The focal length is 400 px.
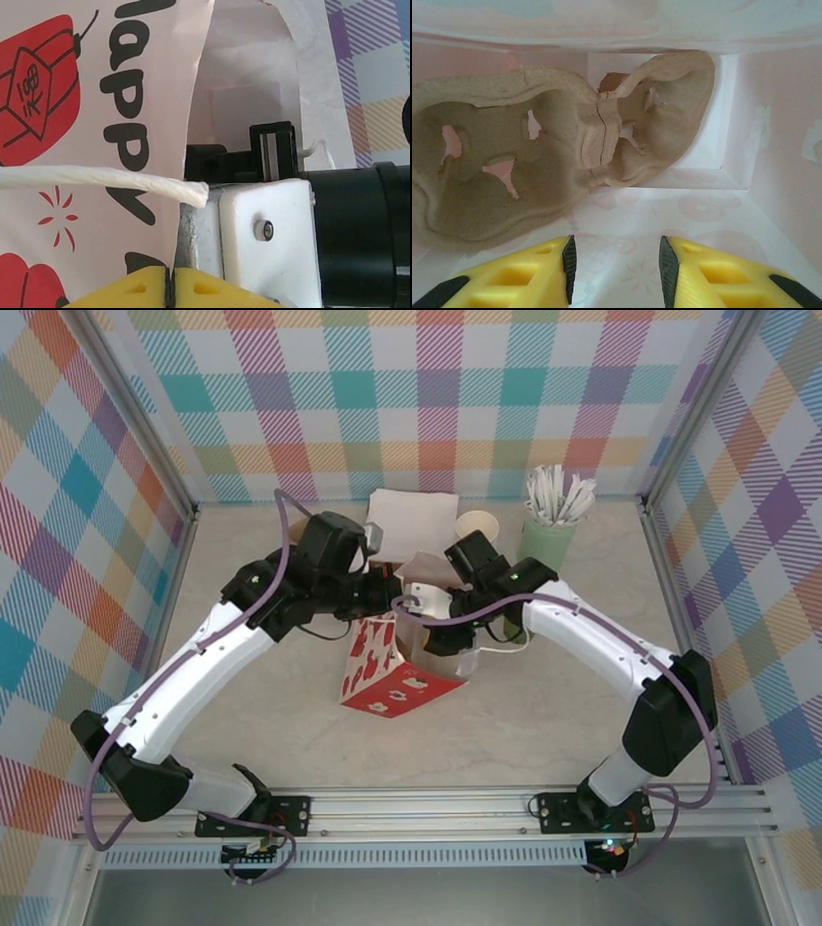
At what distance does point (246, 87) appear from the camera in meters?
0.176

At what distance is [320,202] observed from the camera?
0.161 m

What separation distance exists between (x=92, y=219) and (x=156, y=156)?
0.031 meters

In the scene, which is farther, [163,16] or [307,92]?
[307,92]

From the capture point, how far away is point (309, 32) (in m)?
0.648

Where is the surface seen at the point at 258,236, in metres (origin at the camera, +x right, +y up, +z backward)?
(0.013, -0.021, -0.104)

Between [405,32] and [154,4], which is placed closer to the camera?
[154,4]

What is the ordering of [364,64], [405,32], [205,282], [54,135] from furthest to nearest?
[364,64] > [405,32] > [54,135] > [205,282]

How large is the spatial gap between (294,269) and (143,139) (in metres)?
0.056

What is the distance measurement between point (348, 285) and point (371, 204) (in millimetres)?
32

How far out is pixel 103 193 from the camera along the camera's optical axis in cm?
11.6

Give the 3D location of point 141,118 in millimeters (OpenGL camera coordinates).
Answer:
(-17, 10, -108)

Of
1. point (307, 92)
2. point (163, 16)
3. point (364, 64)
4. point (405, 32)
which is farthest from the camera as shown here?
point (364, 64)

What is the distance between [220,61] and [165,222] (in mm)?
87

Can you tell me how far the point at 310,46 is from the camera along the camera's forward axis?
0.644 m

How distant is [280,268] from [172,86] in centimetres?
5.7

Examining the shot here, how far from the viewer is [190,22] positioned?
0.337 feet

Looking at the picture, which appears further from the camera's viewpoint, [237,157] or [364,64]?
[364,64]

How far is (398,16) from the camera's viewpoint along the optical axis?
2.223ft

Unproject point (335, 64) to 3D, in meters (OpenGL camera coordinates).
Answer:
(0.215, 0.149, -0.683)

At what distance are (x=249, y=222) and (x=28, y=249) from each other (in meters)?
0.082

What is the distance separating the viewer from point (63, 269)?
0.126 metres

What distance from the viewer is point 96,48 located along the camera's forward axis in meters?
0.120
